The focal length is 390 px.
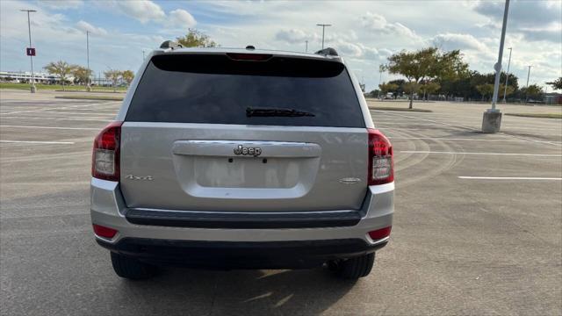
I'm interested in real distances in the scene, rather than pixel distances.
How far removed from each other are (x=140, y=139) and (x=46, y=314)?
151 cm

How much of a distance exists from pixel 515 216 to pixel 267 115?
463 centimetres

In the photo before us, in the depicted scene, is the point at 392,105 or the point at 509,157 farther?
the point at 392,105

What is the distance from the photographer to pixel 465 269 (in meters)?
3.77

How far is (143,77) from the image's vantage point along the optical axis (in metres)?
2.68

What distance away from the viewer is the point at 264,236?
97.0 inches

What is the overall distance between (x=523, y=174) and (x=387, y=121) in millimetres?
13872

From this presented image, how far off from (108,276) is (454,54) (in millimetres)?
40444

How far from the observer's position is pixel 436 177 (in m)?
7.86

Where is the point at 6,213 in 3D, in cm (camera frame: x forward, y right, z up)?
(493, -345, -70)

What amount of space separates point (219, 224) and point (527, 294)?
2711 millimetres

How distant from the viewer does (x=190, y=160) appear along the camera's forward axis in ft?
8.09

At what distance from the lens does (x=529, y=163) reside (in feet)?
32.2

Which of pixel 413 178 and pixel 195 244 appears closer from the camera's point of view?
pixel 195 244

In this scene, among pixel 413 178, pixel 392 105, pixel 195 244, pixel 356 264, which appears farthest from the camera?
pixel 392 105

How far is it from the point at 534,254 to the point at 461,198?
2.23 metres

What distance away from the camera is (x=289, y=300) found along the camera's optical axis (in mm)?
3084

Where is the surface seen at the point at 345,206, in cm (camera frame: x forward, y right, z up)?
(260, 43, -32)

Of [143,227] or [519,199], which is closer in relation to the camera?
[143,227]

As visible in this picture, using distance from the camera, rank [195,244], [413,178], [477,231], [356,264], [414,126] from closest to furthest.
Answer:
[195,244] < [356,264] < [477,231] < [413,178] < [414,126]

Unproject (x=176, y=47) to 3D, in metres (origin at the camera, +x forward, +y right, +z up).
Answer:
(2.99, -0.80, 0.84)

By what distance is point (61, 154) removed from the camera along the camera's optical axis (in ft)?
30.0

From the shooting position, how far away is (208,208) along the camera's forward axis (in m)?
2.48
